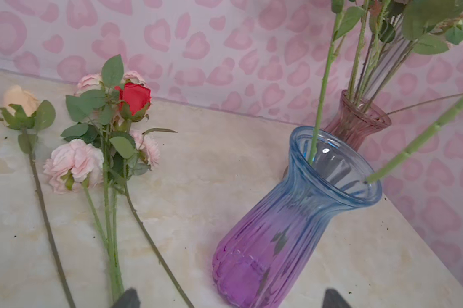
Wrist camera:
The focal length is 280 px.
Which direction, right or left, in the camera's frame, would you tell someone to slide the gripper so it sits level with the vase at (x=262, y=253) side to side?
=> right
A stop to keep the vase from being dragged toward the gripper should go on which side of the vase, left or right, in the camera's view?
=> left
